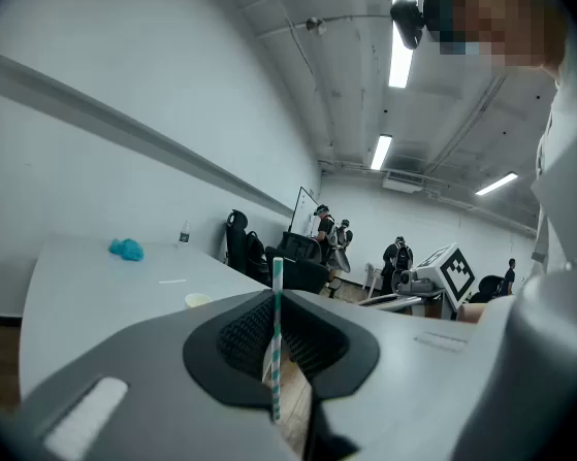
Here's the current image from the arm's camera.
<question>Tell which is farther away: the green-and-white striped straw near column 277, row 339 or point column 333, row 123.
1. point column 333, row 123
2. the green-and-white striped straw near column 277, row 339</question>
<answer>1. point column 333, row 123</answer>
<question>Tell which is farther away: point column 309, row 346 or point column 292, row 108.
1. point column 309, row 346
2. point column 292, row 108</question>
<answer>2. point column 292, row 108</answer>
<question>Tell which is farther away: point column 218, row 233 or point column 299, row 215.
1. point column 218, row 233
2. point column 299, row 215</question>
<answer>2. point column 299, row 215</answer>
